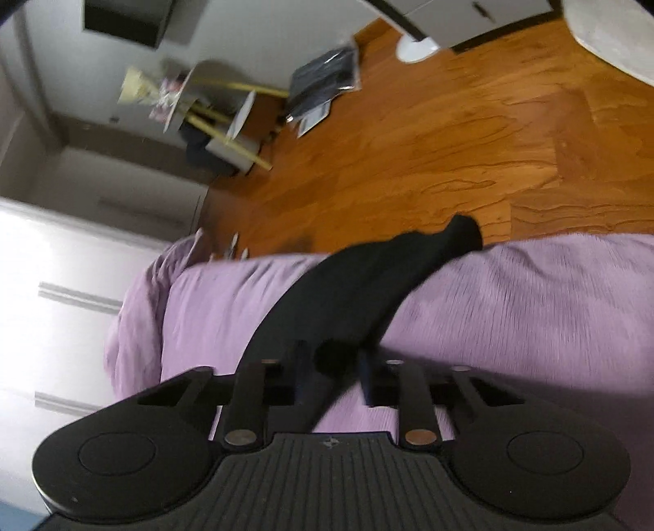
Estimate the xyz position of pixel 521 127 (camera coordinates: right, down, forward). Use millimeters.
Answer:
(477, -375, 580)

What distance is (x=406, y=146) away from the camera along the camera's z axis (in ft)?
2.91

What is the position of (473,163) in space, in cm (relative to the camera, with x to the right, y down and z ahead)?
(37.2, -29.5, 68.9)

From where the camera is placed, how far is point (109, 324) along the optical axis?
165.0 cm

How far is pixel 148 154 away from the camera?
8.724ft

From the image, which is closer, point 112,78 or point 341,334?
point 341,334

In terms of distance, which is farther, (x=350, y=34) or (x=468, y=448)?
(x=350, y=34)

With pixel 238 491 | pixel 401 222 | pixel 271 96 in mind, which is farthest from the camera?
pixel 271 96

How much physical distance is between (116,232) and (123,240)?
7.9 cm

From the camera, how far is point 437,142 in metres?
0.79

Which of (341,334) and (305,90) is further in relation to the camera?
(305,90)

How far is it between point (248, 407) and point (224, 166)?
2.15 metres

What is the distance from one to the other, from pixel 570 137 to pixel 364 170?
0.70m

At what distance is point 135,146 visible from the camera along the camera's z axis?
2.46 metres

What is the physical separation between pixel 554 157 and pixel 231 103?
1.84 m

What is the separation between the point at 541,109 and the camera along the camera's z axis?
0.53m

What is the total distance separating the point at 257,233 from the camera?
1.68 metres

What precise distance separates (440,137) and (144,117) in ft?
7.83

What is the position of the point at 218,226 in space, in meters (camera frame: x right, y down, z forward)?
(-0.958, -0.439, 2.444)

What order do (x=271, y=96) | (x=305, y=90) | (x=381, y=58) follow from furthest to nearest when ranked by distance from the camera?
(x=271, y=96), (x=305, y=90), (x=381, y=58)

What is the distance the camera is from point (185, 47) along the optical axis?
1176mm

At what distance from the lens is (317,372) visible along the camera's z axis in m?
0.15

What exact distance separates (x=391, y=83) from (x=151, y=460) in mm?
1274
